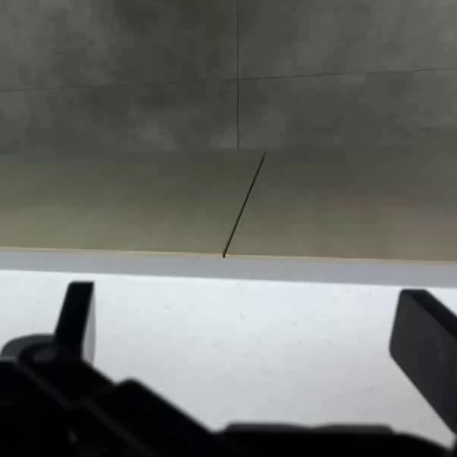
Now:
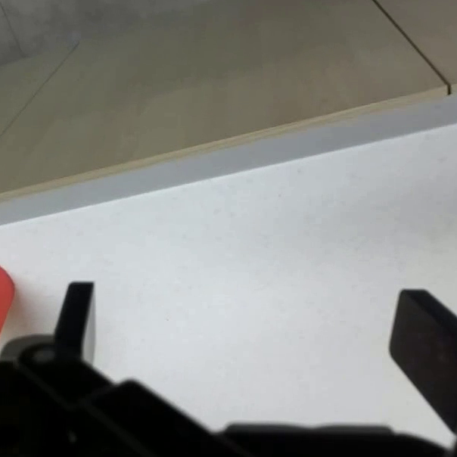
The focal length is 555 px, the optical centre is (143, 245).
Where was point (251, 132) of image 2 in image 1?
[61, 249]
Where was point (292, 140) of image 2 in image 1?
[66, 259]
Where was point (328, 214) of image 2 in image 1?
hidden
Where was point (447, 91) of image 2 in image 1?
[221, 257]
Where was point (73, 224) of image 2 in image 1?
out of view
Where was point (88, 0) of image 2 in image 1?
[64, 123]
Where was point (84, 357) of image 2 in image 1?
on the gripper
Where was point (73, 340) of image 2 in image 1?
on the gripper
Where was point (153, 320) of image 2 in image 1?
out of view
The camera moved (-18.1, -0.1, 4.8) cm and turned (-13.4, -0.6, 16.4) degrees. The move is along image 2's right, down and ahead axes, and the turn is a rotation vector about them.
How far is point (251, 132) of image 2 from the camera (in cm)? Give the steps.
Same point in image 1: (61, 249)
Lens distortion: small
Without the rotation = (61, 249) rotated by (13.4, 0.6, -16.4) degrees = (51, 142)
Disparity in x = 51 - 251 = -200 px
Pixels from centre = 51 - 143 = -92 px
Depth = (focal length * move right - pixels from centre * move ahead) / disparity = (555 * (-18.1) - (-92) * 4.8) / (-200) = (-10045.5 - (-441.6)) / (-200) = -9603.9 / (-200) = 48.0 cm
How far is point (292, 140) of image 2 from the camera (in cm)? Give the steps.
Same point in image 1: (66, 259)
Lens distortion: small
Without the rotation = (66, 259) rotated by (13.4, 0.6, -16.4) degrees = (59, 150)
Disparity in x = 59 - 292 = -233 px
Pixels from centre = 59 - 143 = -84 px
Depth = (focal length * move right - pixels from centre * move ahead) / disparity = (555 * (-18.1) - (-84) * 4.8) / (-233) = (-10045.5 - (-403.2)) / (-233) = -9642.3 / (-233) = 41.4 cm
